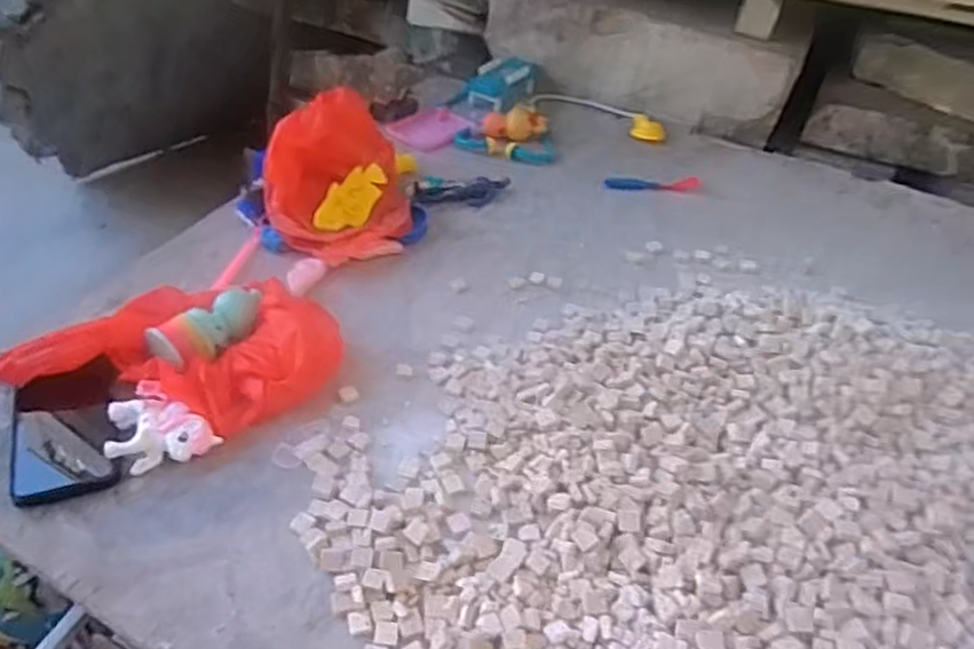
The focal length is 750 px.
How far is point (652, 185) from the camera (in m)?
0.972
